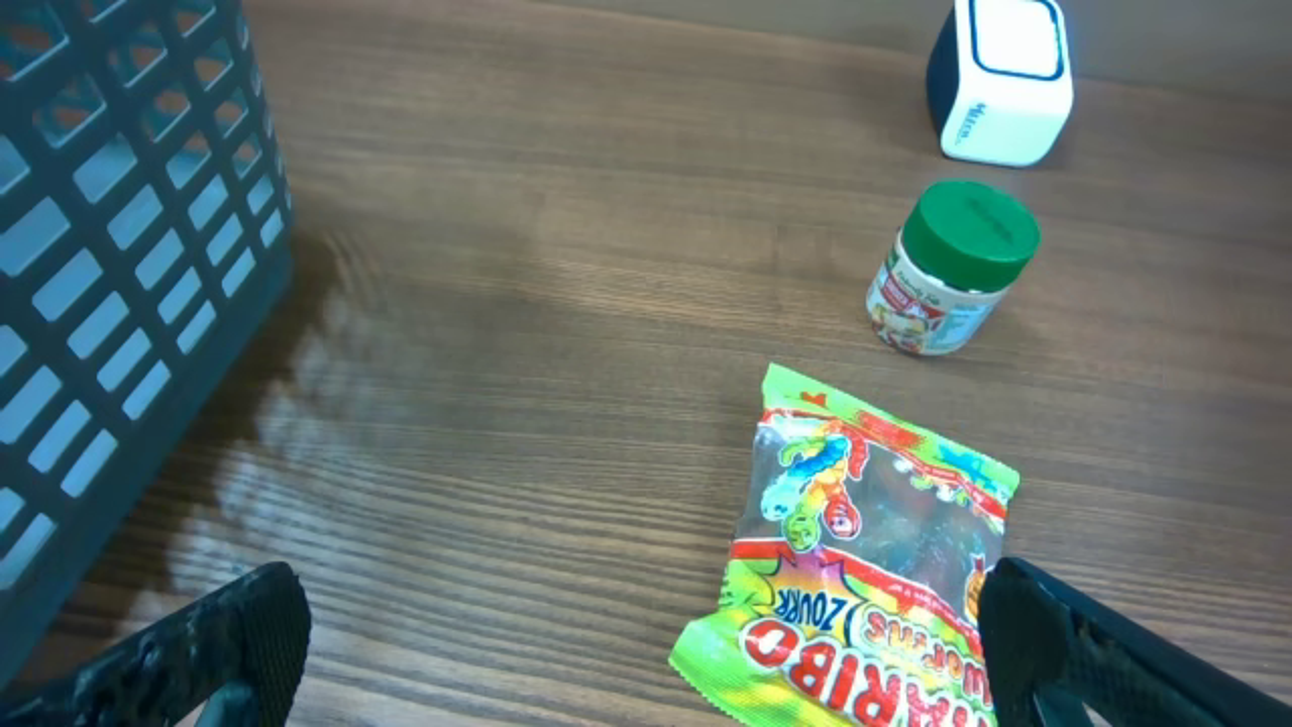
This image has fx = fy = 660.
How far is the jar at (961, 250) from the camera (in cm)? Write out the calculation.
Actual size ≈ 10.2 cm
Opposite edges: (902, 349), (998, 189)
Apparent size = sqrt((998 - 902)^2 + (349 - 189)^2) = 187 px
Depth = focal length * actual size / apparent size = 660 * 10.2 / 187 = 36.0 cm
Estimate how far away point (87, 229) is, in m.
0.22
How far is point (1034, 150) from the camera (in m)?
0.51
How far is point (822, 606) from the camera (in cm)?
26.4
